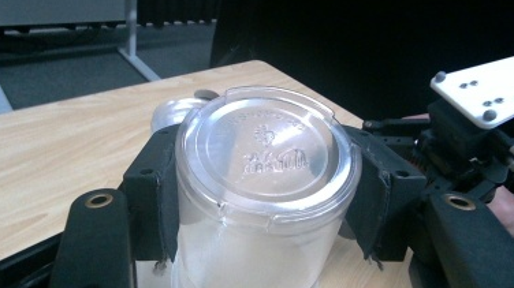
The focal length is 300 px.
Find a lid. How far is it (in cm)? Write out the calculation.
Pixel: (268, 149)
Edge pixels: (177, 156), (352, 156)
Apparent size = 352 - 177 = 175 px
Real size ≈ 5.2 cm
Distance from the camera = focal length · real size / apparent size = 300 · 5.2 / 175 = 8.9 cm
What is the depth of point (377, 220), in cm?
7.7
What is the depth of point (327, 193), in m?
0.080
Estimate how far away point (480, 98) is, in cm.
19.6
